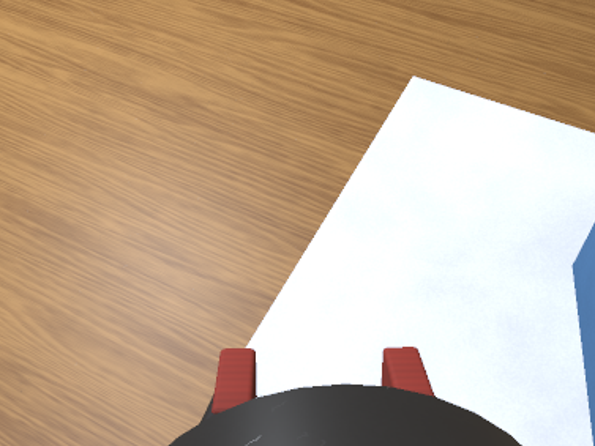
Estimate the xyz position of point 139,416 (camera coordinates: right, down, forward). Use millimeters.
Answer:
(-211, 260, 943)

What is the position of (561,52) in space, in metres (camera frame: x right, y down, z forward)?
(0.472, -0.305, 1.291)

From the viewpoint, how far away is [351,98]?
125.5 cm

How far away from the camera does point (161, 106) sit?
126.9cm

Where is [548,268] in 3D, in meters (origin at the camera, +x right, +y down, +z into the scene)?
(0.079, 0.015, 0.226)

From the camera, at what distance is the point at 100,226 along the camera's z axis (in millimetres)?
1126

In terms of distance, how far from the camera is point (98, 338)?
1.013 metres

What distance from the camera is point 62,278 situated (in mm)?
1074

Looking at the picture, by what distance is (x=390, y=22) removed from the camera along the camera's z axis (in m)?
1.361

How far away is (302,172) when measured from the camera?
1166mm

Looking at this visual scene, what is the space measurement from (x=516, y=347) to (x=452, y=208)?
0.053 m

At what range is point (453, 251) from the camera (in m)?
0.232

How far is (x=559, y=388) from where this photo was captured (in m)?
0.204
